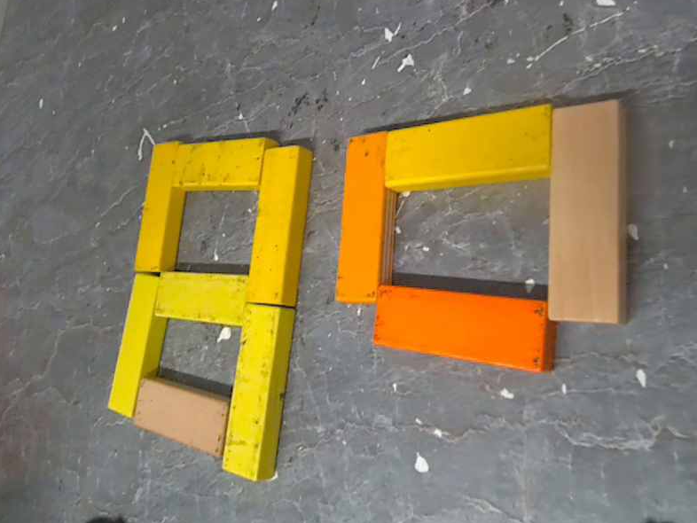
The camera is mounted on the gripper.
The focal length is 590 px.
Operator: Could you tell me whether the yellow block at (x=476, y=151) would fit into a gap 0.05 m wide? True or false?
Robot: True.
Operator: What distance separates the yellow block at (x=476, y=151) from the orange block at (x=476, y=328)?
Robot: 8.0 cm.
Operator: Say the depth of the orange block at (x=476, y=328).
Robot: 27.5 cm.
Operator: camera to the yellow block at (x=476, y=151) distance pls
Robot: 29.3 cm.
